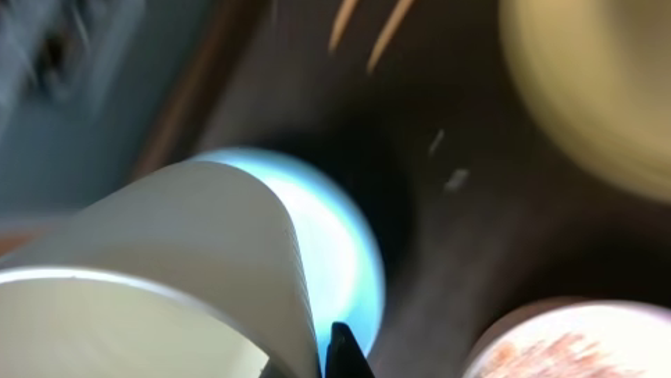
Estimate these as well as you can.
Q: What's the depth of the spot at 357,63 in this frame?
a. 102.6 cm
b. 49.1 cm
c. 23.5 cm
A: c.
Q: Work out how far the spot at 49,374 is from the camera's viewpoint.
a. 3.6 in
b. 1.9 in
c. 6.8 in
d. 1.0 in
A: a.
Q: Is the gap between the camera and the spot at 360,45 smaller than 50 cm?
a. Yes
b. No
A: a.
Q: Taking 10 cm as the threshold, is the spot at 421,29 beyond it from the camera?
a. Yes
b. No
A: a.
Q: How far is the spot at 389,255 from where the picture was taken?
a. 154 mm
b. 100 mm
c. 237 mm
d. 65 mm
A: c.
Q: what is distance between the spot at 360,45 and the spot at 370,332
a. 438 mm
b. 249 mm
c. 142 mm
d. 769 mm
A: c.
